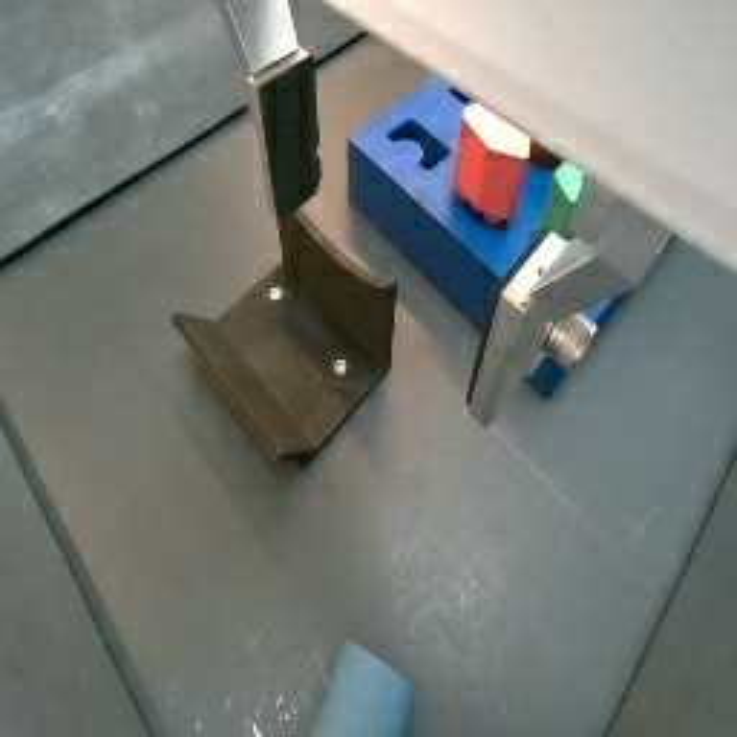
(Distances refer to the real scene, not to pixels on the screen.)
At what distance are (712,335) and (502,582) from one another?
0.245m

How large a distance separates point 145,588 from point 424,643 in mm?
172

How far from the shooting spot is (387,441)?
1.046 feet

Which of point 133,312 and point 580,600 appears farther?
point 133,312

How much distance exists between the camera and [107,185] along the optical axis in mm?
420

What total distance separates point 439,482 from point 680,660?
149 mm

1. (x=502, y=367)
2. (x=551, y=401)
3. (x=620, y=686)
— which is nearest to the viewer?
(x=502, y=367)

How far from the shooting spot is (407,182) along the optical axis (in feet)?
1.188

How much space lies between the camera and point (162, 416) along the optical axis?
1.071 feet

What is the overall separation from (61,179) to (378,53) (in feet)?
1.180

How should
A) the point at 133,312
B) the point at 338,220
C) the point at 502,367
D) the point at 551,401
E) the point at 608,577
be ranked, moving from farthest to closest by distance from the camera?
the point at 338,220, the point at 133,312, the point at 551,401, the point at 608,577, the point at 502,367

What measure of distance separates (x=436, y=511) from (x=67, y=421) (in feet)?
0.878

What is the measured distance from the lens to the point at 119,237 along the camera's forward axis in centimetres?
40.5

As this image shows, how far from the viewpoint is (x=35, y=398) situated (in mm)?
331

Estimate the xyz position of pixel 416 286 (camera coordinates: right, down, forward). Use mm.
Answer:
(47, -52, 381)

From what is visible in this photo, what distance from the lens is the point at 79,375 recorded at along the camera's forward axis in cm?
34.0

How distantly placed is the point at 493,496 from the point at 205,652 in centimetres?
19.4

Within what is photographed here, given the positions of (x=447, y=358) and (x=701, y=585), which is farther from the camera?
(x=447, y=358)

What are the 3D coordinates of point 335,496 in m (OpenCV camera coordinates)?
(-0.017, 0.064, 0.301)

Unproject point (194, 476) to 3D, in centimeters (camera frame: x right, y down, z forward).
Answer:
(-11.3, 5.6, 30.6)

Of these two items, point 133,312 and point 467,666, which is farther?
point 133,312

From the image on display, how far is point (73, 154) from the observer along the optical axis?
406 millimetres

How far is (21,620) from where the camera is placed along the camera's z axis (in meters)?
0.236
